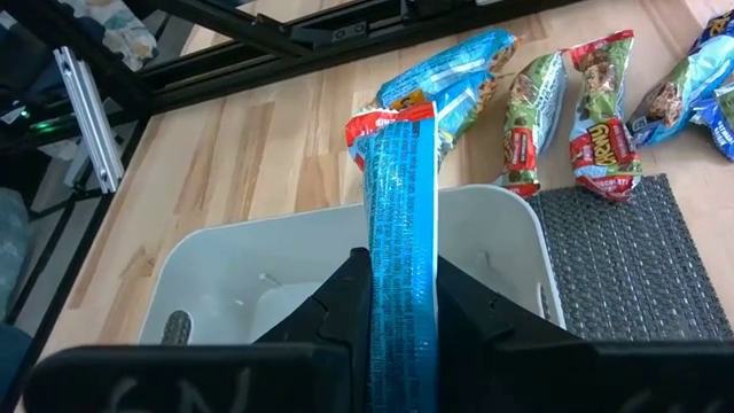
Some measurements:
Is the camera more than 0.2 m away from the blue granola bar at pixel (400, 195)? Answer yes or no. No
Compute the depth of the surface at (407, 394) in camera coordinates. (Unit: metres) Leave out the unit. 0.080
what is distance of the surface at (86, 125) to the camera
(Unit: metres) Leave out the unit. 0.396
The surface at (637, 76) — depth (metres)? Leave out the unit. 0.255
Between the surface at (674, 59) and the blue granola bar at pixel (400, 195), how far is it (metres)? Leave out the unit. 0.275
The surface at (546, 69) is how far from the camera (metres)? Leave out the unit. 0.254
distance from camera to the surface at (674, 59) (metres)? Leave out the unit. 0.252
